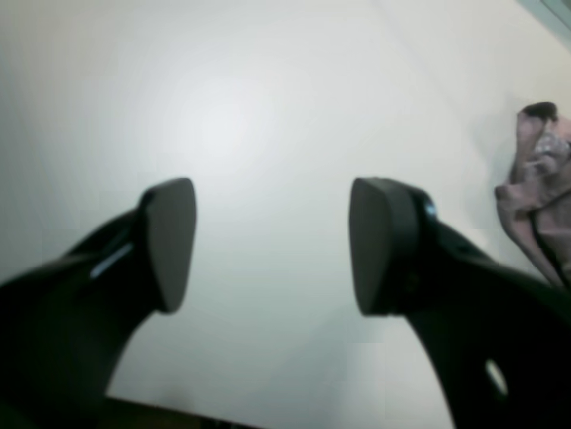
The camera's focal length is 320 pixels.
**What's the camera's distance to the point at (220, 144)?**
26.7 cm, roughly.

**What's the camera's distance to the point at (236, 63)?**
28.8 cm, roughly.

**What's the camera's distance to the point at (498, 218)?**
36.6 cm, roughly.

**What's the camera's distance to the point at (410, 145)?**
34.2 cm, roughly.

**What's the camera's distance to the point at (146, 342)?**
22.0 cm, roughly.

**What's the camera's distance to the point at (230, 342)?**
24.2 cm, roughly.

